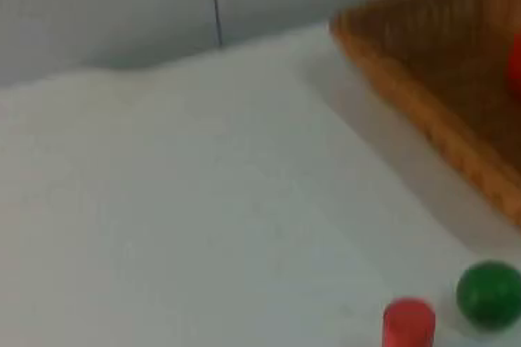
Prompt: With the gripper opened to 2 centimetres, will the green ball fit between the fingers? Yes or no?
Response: No.

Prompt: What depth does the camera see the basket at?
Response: 76.4 centimetres.

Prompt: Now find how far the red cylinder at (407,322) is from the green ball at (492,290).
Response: 7.8 centimetres.

